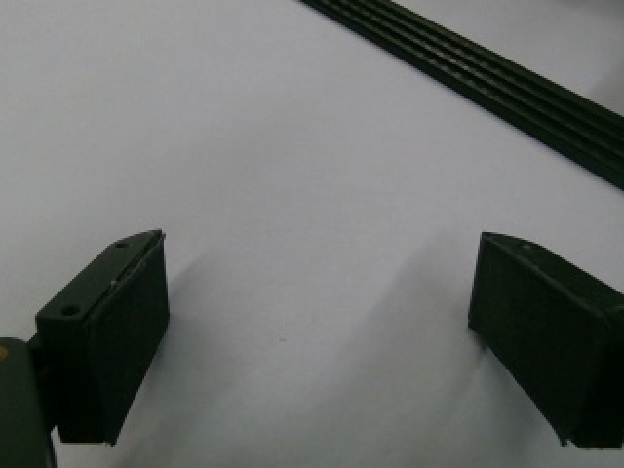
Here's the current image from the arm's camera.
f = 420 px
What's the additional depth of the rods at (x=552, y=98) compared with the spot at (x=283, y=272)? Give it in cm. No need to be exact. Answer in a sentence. From the viewpoint, the rods at (x=552, y=98) are farther than the spot at (x=283, y=272) by approximately 3 cm.
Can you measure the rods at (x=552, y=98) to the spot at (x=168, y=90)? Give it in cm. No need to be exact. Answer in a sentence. The actual distance between the rods at (x=552, y=98) and the spot at (x=168, y=90) is close to 12 cm.
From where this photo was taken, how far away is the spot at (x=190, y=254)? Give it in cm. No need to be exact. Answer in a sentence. In this image, the depth of the spot at (x=190, y=254) is roughly 11 cm.
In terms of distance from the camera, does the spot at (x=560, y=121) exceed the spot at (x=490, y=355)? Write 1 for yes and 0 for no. 1
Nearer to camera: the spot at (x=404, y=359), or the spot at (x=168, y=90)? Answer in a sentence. Between the spot at (x=404, y=359) and the spot at (x=168, y=90), the one more in the foreground is the spot at (x=404, y=359).
